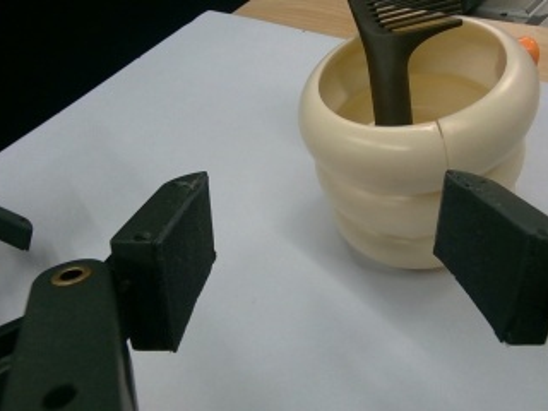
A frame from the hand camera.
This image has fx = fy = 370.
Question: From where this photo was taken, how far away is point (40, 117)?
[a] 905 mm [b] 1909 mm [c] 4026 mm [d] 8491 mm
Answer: a

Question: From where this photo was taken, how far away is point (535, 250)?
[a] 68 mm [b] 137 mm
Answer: a

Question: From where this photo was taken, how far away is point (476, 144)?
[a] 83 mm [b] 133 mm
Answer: b

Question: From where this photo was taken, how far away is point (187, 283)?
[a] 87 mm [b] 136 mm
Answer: a

